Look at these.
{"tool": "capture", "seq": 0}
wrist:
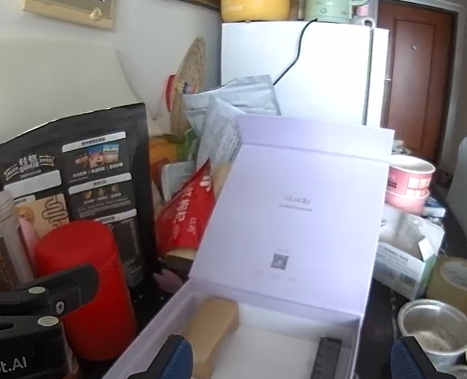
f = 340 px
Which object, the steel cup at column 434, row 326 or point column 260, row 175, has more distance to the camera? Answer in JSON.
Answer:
{"answer": "point column 260, row 175"}
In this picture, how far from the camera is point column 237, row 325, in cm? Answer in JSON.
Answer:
{"answer_cm": 40.6}
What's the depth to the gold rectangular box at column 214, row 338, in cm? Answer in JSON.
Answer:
{"answer_cm": 34.4}
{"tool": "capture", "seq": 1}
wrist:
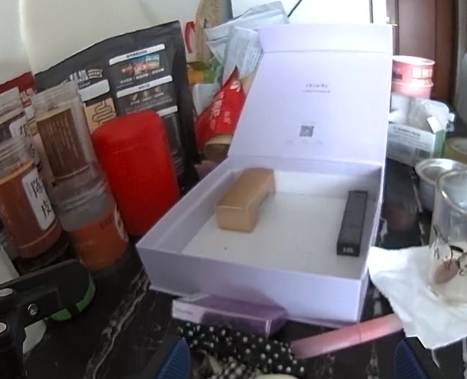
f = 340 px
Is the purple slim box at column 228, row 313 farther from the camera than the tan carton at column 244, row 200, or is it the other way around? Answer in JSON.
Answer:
{"answer": "tan carton"}
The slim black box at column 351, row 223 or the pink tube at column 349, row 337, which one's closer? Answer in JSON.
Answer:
{"answer": "pink tube"}
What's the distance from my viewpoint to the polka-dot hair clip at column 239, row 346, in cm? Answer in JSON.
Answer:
{"answer_cm": 22.5}
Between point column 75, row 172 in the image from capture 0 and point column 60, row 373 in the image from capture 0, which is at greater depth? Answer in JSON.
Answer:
{"answer": "point column 75, row 172 in the image from capture 0"}
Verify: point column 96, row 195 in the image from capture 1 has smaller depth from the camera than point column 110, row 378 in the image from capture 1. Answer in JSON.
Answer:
{"answer": false}
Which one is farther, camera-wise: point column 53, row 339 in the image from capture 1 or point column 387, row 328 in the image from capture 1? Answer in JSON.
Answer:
{"answer": "point column 53, row 339 in the image from capture 1"}
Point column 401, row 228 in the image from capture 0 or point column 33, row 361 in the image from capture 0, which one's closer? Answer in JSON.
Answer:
{"answer": "point column 33, row 361 in the image from capture 0"}
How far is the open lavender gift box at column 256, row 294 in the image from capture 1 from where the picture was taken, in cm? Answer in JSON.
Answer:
{"answer_cm": 28.8}
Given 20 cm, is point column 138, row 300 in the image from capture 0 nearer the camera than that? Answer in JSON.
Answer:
{"answer": false}
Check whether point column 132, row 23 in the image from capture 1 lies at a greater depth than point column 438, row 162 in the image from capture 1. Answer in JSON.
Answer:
{"answer": true}
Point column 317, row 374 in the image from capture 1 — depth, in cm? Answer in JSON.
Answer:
{"answer_cm": 22.9}
